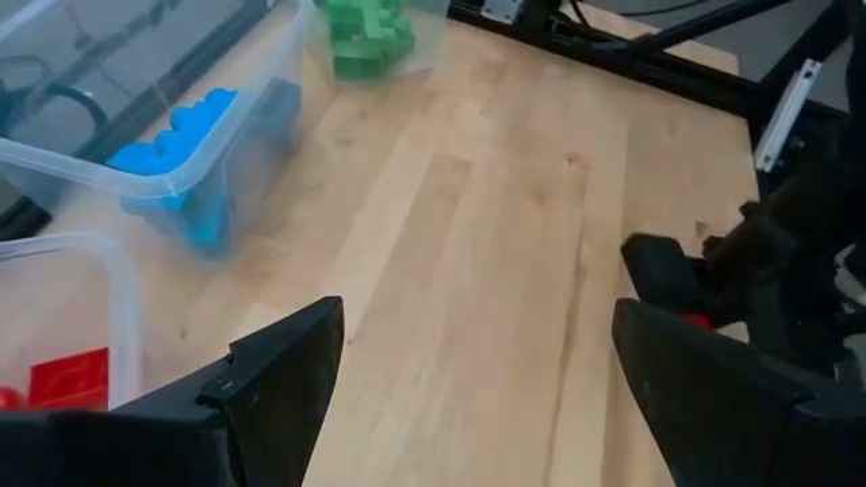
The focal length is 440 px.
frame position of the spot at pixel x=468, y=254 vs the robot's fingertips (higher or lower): higher
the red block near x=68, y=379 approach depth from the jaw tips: 16 centimeters
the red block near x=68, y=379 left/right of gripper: left
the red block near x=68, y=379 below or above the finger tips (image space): below
